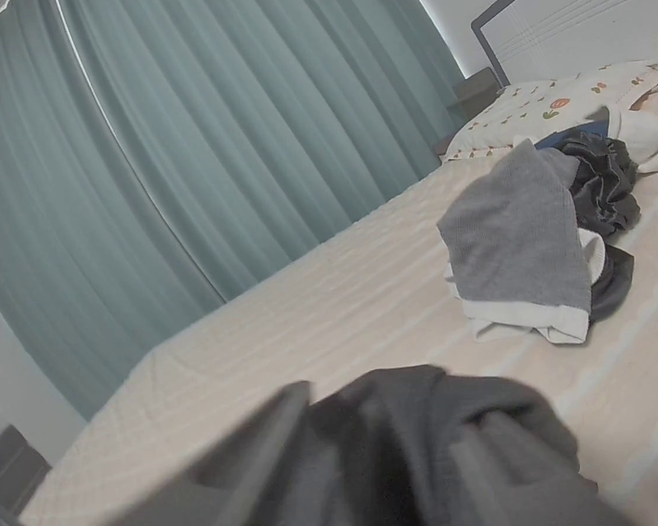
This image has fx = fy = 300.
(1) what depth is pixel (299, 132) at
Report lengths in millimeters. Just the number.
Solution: 1388
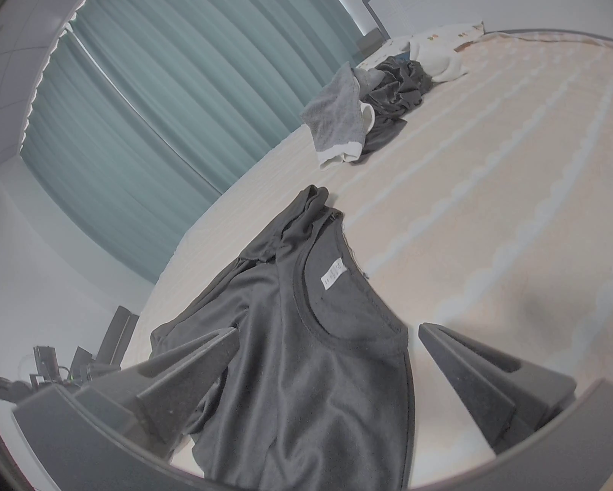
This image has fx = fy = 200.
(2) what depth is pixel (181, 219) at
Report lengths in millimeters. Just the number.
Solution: 1742
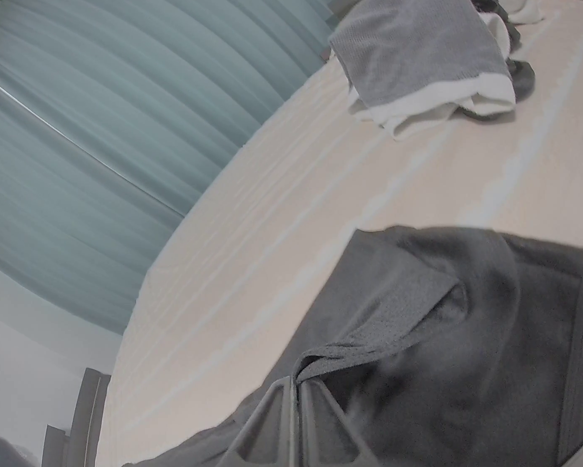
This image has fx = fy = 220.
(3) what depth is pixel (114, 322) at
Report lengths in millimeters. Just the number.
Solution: 1729
